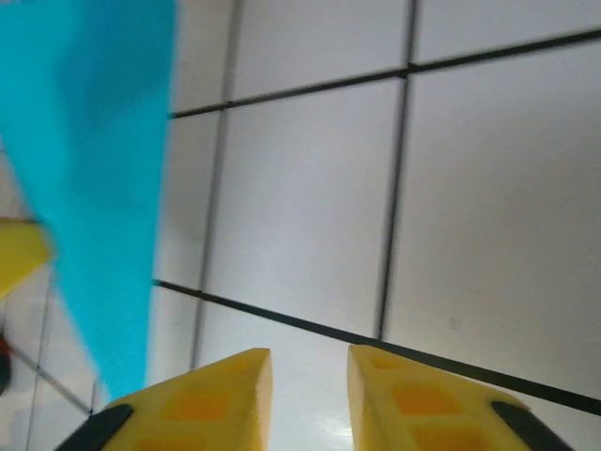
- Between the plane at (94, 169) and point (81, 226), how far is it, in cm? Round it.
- 2 cm.
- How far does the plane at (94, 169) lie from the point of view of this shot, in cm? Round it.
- 14 cm.
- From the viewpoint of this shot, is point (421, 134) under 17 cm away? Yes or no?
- Yes.
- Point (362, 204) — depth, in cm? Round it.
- 14 cm.
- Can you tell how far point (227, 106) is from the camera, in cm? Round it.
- 19 cm.
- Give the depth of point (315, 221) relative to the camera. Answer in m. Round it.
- 0.15 m.
